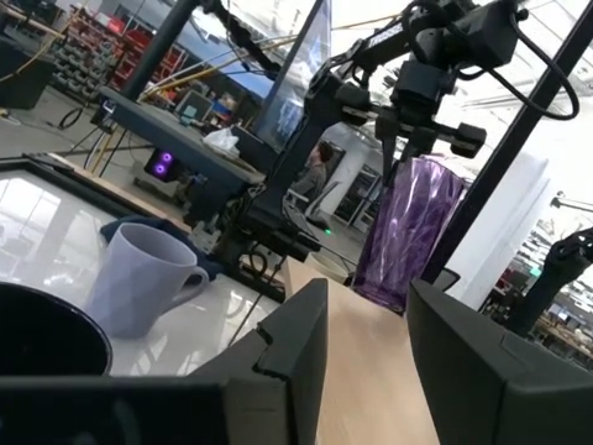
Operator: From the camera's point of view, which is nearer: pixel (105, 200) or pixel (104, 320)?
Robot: pixel (104, 320)
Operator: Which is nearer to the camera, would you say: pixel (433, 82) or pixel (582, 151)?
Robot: pixel (433, 82)
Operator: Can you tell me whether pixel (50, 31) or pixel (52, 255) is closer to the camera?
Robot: pixel (52, 255)
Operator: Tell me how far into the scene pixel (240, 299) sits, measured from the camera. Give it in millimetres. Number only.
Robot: 667
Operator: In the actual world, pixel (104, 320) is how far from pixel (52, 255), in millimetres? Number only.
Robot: 118
